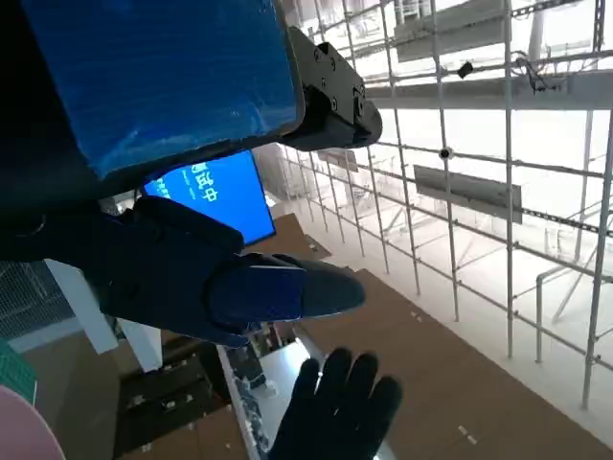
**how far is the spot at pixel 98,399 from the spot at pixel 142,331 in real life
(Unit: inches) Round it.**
Straight line: 74 in.

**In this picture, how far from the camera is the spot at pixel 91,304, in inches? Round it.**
About 37 in from the camera.

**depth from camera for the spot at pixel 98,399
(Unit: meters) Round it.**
It's 2.43 m away.

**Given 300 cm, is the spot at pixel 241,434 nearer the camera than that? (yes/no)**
yes

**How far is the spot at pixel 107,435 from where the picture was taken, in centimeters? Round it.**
It's about 237 cm away.

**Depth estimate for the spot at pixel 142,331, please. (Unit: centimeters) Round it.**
Approximately 102 cm.

